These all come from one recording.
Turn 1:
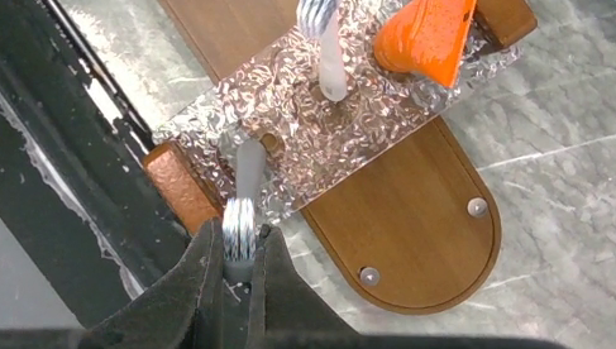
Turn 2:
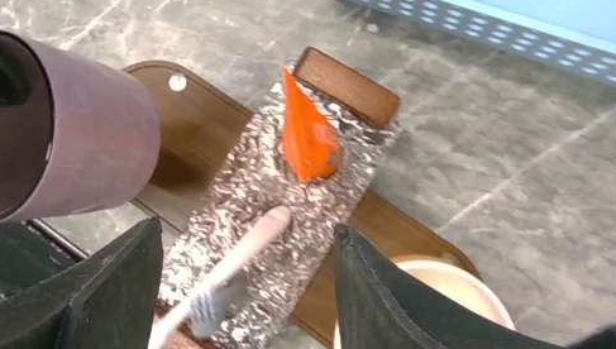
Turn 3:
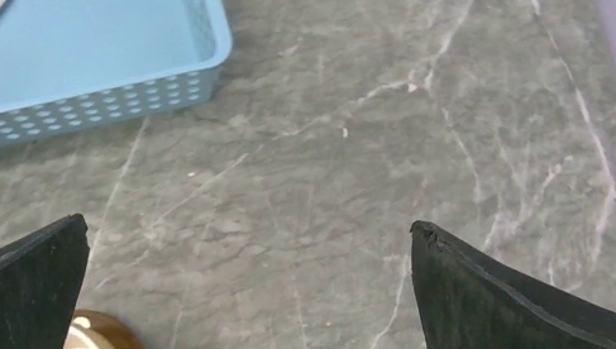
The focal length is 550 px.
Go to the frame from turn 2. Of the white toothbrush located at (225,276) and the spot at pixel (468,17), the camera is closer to the white toothbrush located at (225,276).
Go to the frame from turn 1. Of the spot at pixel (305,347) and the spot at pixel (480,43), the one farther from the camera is the spot at pixel (480,43).
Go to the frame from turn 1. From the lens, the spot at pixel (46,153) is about 36.5cm away.
